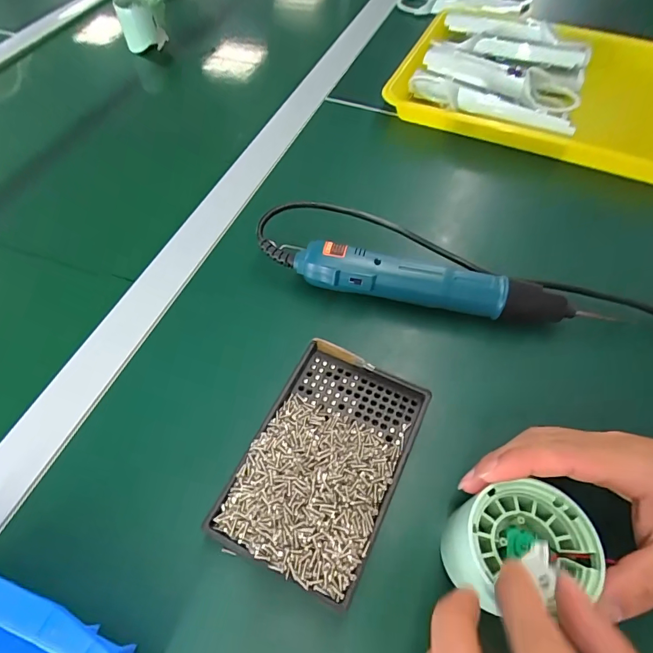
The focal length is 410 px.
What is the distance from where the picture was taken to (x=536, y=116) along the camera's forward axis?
1.290ft

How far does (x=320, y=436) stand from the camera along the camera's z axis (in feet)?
0.836

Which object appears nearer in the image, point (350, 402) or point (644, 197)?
point (350, 402)

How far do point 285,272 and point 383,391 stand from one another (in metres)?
0.130

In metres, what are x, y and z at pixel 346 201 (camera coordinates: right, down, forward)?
(0.024, -0.157, 0.534)

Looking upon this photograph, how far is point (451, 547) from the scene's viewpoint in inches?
8.97

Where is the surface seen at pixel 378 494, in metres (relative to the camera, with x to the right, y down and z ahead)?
(0.030, 0.098, 0.237)

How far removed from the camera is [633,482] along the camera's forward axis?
0.199 m

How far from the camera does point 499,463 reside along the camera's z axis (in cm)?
21.5

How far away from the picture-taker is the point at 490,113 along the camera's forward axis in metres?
0.411

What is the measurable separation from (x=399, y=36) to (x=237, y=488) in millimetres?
625

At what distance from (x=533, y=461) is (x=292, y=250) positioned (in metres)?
0.227

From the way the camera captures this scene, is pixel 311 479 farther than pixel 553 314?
No

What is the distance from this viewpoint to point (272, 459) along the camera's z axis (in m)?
0.240

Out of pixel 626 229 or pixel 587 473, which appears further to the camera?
pixel 626 229

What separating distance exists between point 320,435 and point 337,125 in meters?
0.360

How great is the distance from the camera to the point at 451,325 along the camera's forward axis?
12.94 inches

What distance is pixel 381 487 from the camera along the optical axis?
9.40 inches

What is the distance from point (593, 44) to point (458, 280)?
36.8 centimetres

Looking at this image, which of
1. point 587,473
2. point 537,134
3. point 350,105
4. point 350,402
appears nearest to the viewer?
point 587,473

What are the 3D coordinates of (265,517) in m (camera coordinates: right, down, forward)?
(-0.034, 0.106, 0.224)

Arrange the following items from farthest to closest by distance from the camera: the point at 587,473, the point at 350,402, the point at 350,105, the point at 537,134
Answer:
the point at 350,105
the point at 537,134
the point at 350,402
the point at 587,473

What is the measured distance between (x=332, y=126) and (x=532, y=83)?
20.4 cm
